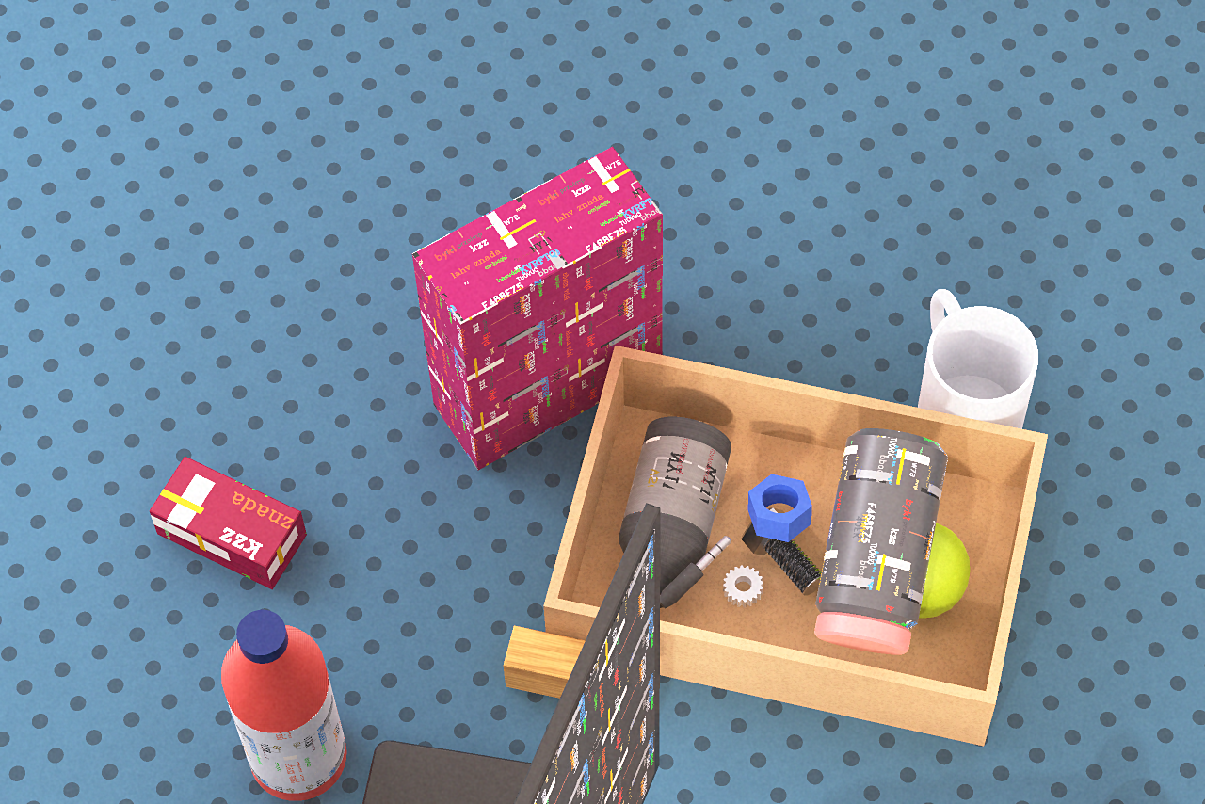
Measured from the camera, the bolt at (785, 558) is 2.0 m away.
From where the picture was taken, the bottle at (283, 708) is about 1.8 m away.
Judging by eye, the block at (539, 661) is 2.0 m from the camera.
The segment joining the bottle at (283, 708) and the block at (539, 661) has a length of 0.2 m.
In this image, the depth of the mug at (978, 363) is roughly 2.1 m.
The surface at (1109, 465) appears at a camera distance of 2.1 m.
The distance separating the mug at (978, 363) and the bolt at (785, 558) is roughly 0.2 m.
The surface at (954, 561) appears at a camera distance of 2.0 m.
